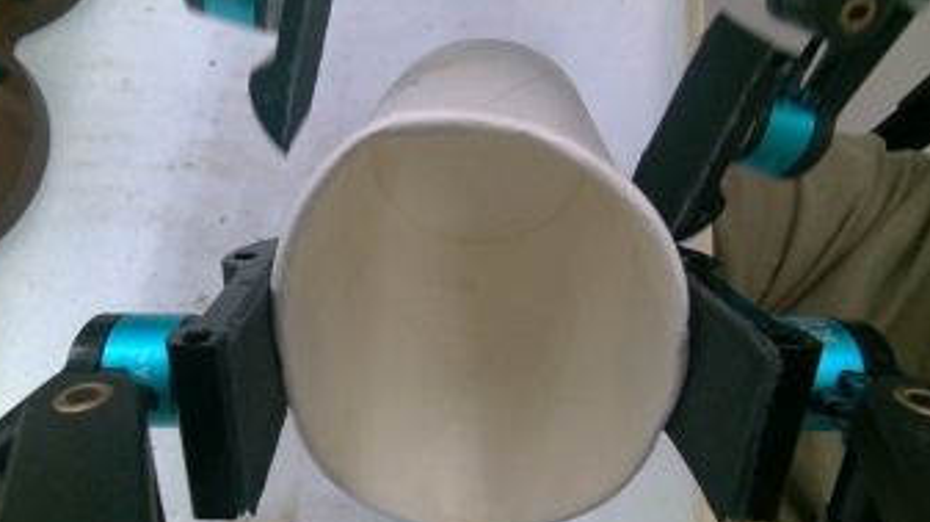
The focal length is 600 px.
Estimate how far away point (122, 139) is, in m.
0.237
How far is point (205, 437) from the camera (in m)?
0.075
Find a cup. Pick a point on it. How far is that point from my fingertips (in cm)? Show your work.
Where the fingertips would meet: at (462, 316), depth ≈ 11.4 cm
Cup: at (476, 305), depth ≈ 12.3 cm
Forward = object depth - fingertip depth = 12.3 - 11.4 = 0.9 cm
Right of the fingertips ≈ 0.4 cm
Down from the fingertips ≈ -0.2 cm
Distance = √(forward² + right² + down²) = √(0.9² + 0.4² + (-0.2)²) = 1.0 cm
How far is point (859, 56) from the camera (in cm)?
10.6
